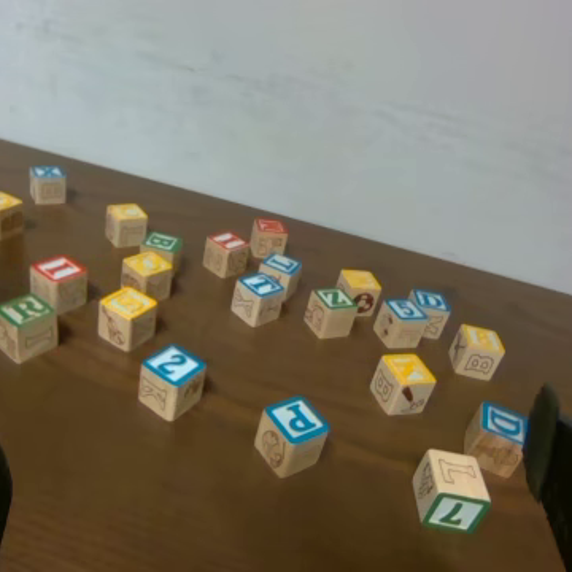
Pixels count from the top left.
Q: Suppose a hand presses on the camera-view left side of the plain-sided cube at 448,486 and shoves it sideways; will the plain-sided cube at 448,486 go away from the gripper or toward the gripper?
A: away from the gripper
Q: Suppose two grippers wait at opposite side edges of the image. Which one, left or right, has the shorter reach to the yellow-faced cube at 477,347?
A: right
